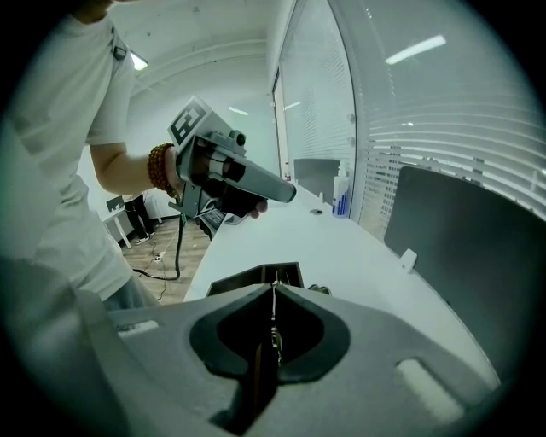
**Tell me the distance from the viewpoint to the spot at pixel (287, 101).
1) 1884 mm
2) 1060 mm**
2) 1060 mm

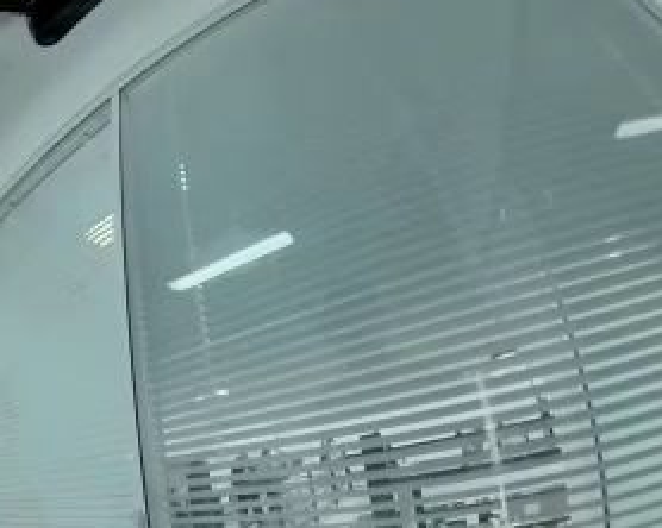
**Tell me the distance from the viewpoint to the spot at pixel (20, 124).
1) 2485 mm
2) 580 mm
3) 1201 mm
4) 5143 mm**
3) 1201 mm

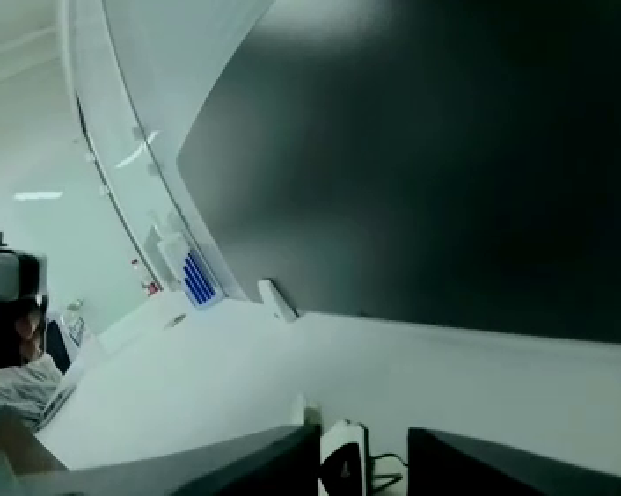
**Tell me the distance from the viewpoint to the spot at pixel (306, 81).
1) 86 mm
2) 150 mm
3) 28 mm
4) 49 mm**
2) 150 mm

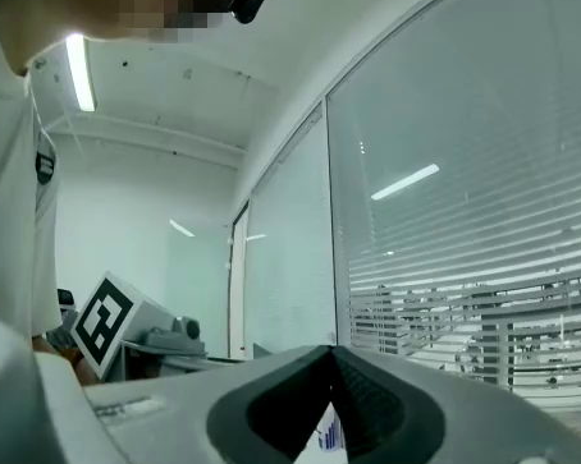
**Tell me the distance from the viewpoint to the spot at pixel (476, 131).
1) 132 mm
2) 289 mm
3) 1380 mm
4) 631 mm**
2) 289 mm

